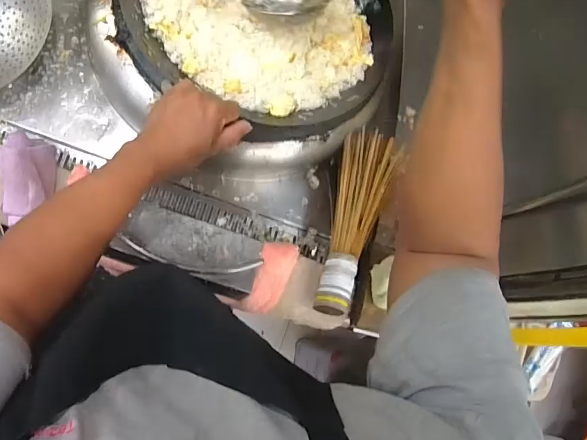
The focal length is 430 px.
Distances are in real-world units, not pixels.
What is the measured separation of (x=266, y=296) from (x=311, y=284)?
0.076 metres

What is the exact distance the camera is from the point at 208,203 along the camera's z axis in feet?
2.201

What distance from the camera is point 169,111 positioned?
1.446 ft

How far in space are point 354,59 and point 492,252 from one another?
402mm

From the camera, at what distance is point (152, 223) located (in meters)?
0.571

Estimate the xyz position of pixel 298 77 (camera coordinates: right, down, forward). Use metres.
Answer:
(0.014, -0.210, 0.621)

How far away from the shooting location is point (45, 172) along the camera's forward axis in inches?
19.58

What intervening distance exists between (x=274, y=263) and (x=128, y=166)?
28.4 cm

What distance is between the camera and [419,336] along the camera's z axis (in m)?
0.288

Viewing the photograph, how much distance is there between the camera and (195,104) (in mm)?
444

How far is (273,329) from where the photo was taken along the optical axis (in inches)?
55.61

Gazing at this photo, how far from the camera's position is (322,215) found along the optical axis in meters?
0.726

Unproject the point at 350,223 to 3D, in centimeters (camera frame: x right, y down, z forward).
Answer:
(8.9, 0.6, 65.7)

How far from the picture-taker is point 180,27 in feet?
1.831

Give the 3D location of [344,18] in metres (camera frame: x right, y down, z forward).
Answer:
(0.099, -0.311, 0.635)

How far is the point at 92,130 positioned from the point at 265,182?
29.4 cm
